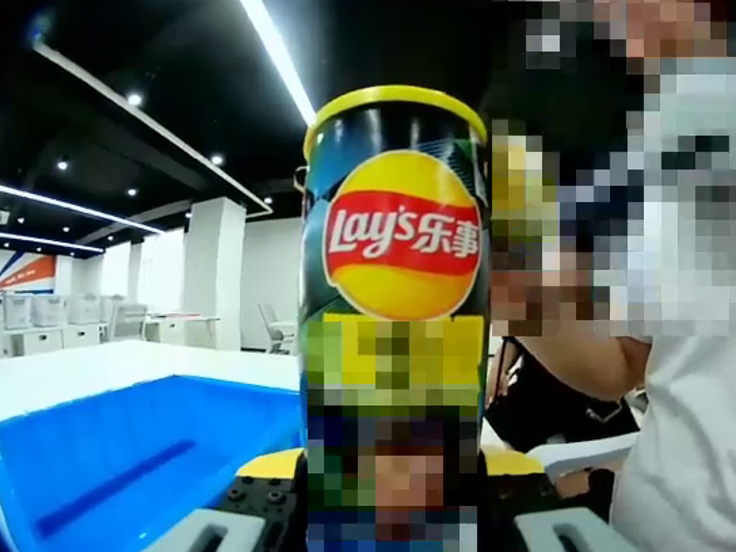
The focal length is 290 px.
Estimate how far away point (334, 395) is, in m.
0.071
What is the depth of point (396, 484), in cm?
6.8
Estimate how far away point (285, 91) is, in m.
1.961
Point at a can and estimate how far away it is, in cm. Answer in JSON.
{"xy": [395, 282], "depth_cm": 6.5}
